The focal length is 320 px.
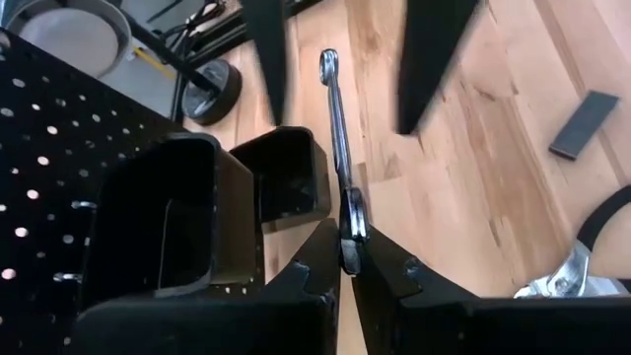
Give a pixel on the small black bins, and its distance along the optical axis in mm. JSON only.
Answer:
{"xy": [227, 201], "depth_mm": 190}

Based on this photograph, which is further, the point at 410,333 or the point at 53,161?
the point at 53,161

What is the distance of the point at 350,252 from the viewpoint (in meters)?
0.092

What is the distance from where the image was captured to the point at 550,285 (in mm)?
268

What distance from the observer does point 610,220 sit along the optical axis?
0.881 feet

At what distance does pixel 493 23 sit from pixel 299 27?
315mm

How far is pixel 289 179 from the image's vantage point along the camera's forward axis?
0.382 metres

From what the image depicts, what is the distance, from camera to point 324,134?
451mm

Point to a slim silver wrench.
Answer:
[336, 138]

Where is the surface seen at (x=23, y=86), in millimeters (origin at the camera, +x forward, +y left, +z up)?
(221, 206, 67)

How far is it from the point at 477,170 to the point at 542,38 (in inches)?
6.57

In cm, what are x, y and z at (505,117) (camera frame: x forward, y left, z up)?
(33.9, -20.1, 6.8)

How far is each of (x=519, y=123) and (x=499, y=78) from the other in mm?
63

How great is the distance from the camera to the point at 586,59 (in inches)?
12.60

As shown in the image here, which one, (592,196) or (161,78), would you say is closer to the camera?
(592,196)

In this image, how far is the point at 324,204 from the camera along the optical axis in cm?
31.9

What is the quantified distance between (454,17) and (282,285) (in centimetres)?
7.2

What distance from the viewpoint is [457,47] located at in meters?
0.078
